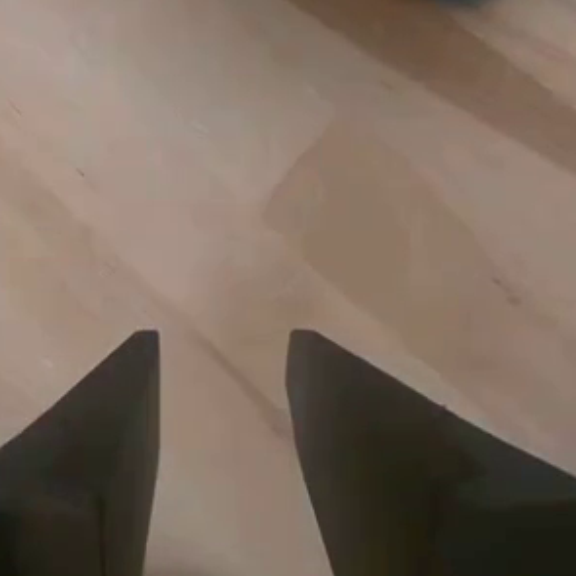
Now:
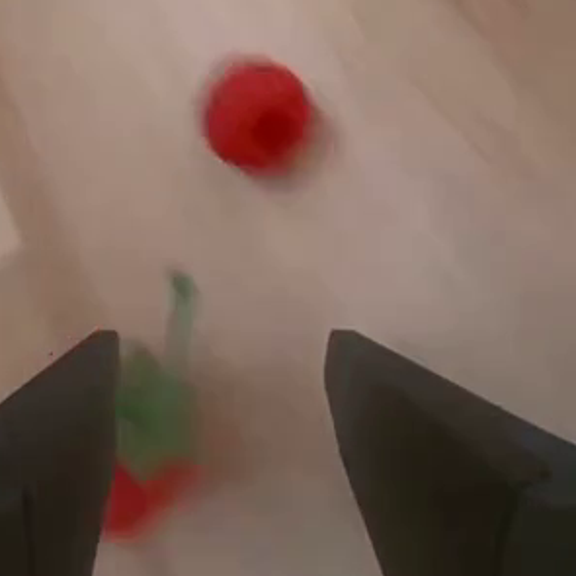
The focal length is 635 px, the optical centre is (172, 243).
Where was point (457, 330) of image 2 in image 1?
out of view
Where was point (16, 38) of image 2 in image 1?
out of view
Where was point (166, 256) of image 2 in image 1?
out of view
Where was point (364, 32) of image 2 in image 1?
out of view
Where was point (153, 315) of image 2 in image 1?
out of view
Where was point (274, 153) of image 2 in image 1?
out of view
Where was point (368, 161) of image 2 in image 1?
out of view
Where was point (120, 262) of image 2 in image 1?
out of view
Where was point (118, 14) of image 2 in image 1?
out of view
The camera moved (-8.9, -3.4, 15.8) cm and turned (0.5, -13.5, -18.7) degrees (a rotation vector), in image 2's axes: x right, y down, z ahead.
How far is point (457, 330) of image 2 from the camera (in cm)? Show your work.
Same point in image 1: out of view, so can't triangulate
Estimated depth ~ 12.4 cm
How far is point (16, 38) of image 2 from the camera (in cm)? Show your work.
Same point in image 1: out of view, so can't triangulate
Estimated depth ~ 19.2 cm
